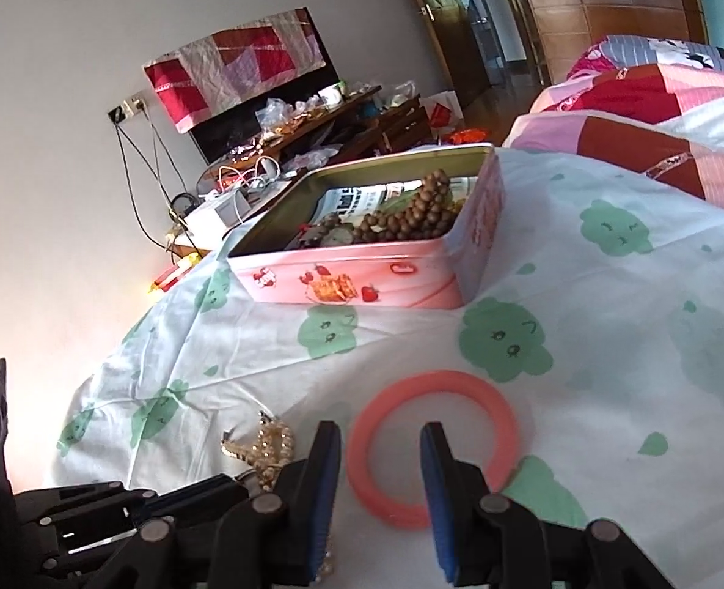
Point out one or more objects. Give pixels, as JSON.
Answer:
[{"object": "white wall", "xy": [49, 123]}]

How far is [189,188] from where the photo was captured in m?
1.473

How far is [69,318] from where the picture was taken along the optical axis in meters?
1.159

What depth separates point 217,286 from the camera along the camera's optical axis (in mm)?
366

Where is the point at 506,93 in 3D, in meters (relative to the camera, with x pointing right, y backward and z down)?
(1.332, -3.000, -1.940)

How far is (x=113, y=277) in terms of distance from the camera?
1288mm

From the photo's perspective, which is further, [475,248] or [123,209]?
[123,209]

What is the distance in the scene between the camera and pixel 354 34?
1.946 meters

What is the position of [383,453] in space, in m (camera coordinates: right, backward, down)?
(0.010, -0.161, 0.073)

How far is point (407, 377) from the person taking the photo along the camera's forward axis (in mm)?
192

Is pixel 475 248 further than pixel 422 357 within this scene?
Yes

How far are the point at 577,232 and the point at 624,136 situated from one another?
318 millimetres

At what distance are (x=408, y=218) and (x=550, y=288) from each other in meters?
0.105

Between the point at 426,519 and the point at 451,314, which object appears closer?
the point at 426,519

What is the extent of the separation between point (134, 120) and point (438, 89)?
2321mm

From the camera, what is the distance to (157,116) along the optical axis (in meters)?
1.302

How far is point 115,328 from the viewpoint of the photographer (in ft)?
4.312

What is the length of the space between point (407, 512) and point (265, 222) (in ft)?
0.921
